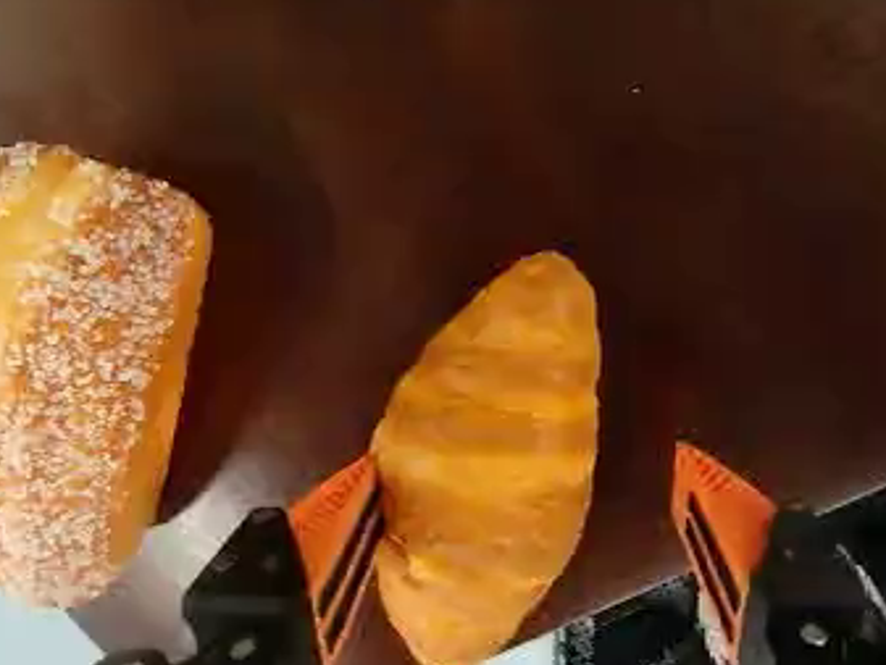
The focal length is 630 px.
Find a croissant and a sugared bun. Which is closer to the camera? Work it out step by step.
Croissant: at (485, 448), depth ≈ 16.1 cm
Sugared bun: at (32, 329), depth ≈ 14.0 cm
Compare the depths: 14.0 < 16.1
Closer: sugared bun
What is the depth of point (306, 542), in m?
0.14
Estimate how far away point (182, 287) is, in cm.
16.5
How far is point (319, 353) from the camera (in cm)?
19.6
